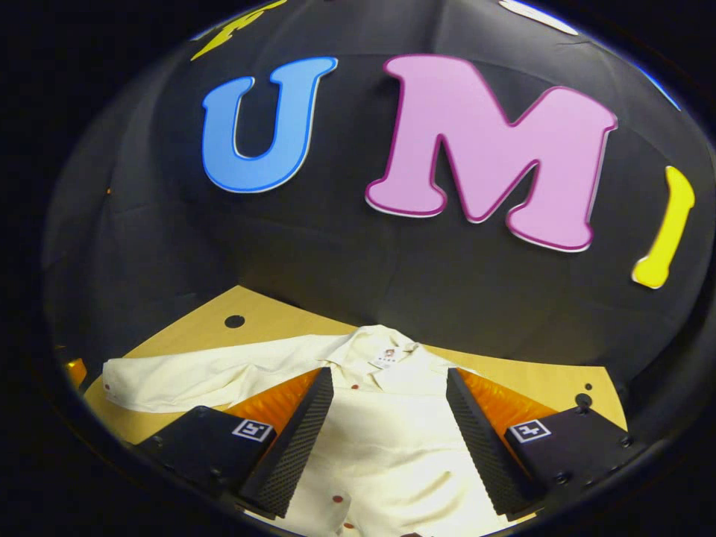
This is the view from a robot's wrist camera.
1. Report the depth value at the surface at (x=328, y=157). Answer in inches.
It's roughly 12.8 inches from the lens.
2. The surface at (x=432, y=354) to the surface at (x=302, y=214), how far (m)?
roughly 0.396 metres
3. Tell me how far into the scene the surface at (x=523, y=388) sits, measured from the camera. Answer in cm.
The camera is 34.6 centimetres from the surface at (x=523, y=388).
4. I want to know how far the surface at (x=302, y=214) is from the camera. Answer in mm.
Roughly 399 millimetres from the viewpoint.
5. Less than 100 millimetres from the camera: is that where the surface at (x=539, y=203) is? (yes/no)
No.
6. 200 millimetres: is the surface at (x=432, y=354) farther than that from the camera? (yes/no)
Yes.
